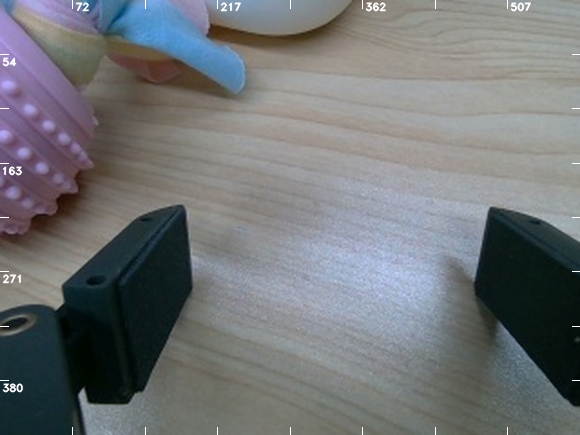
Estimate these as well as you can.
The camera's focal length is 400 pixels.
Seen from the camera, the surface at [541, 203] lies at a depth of 11.0 centimeters.
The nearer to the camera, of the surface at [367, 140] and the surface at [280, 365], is the surface at [280, 365].
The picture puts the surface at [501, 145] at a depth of 12.0 centimeters.
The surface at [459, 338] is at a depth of 9.4 centimeters.
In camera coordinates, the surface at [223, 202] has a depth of 11.3 centimeters.
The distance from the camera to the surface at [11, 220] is 9.1 centimeters.
